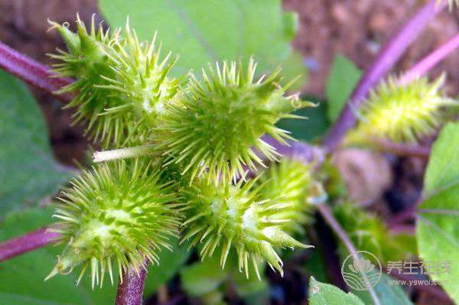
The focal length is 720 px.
Find the distance between the spiny burr fruit at [226, 120] and the camera. Answer in a sentence.
Answer:
From the viewpoint of this photo, the spiny burr fruit at [226, 120] is 9.6 cm away.
What does the spiny burr fruit at [226, 120] measure across? Answer in a sentence.
Answer:
To grasp the spiny burr fruit at [226, 120], the gripper must open about 1.5 cm.
I'm curious how wide the cluster of spiny burs is. Answer in a sentence.
Answer:
From the image, the width of the cluster of spiny burs is estimated at 4.3 cm.
